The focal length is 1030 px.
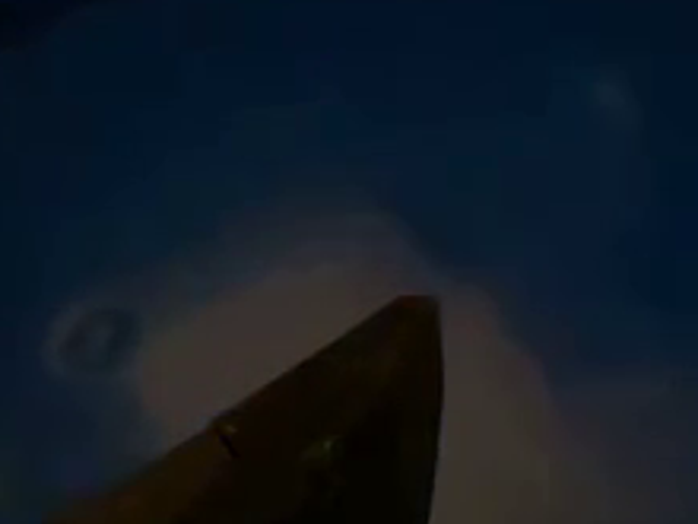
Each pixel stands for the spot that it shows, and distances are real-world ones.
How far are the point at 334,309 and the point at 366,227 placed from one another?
25 millimetres

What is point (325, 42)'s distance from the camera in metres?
0.317

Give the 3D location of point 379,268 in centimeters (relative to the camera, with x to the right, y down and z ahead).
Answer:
(0.9, 0.1, 27.1)

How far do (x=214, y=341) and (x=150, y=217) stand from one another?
46 mm

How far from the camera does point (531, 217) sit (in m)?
0.267

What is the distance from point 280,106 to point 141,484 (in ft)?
0.796

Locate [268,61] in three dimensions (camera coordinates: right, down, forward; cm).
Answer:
(-2.3, -6.1, 31.8)

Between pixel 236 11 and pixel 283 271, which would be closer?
pixel 283 271

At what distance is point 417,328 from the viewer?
100mm

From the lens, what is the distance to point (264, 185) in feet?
0.965

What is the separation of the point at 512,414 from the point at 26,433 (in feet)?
0.388

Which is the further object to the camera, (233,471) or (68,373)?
(68,373)

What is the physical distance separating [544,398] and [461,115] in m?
0.090

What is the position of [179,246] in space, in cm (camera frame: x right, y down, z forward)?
(-4.4, -0.5, 29.1)

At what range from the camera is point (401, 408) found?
9.0 centimetres

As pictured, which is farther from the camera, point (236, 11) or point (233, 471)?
point (236, 11)

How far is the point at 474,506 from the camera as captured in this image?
0.233 metres

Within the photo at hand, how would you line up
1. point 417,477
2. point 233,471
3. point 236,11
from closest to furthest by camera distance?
point 233,471 < point 417,477 < point 236,11

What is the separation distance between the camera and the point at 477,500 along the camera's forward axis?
233mm

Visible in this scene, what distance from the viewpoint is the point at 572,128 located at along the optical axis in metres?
0.279

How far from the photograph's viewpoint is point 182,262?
0.288m

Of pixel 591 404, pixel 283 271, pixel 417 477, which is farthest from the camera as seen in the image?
pixel 283 271

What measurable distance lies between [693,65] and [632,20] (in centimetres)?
2.5
